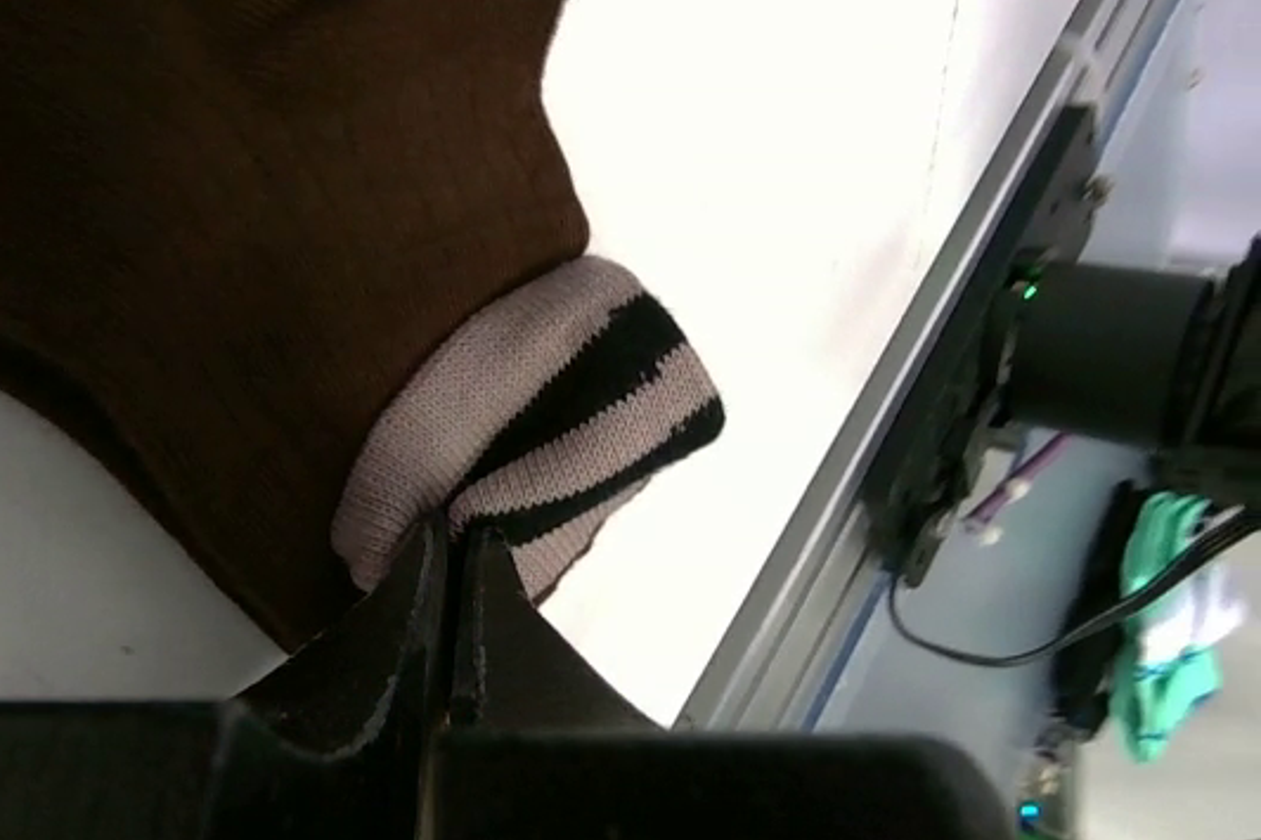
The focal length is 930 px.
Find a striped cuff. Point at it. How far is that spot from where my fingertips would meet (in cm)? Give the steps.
Where the fingertips would meet: at (463, 544), depth ≈ 14.9 cm
Striped cuff: at (568, 391), depth ≈ 14.3 cm
Ahead = object depth − fingertip depth = 14.3 − 14.9 = -0.6 cm
Right of the fingertips ≈ 1.6 cm
Down from the fingertips ≈ -2.4 cm
Total distance = √(ahead² + right² + down²) = √((-0.6)² + 1.6² + (-2.4)²) = 2.9 cm
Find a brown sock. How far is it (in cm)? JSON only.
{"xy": [180, 145], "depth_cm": 10.9}
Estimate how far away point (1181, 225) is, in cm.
59.1
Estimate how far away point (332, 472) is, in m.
0.134
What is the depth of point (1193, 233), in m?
0.590
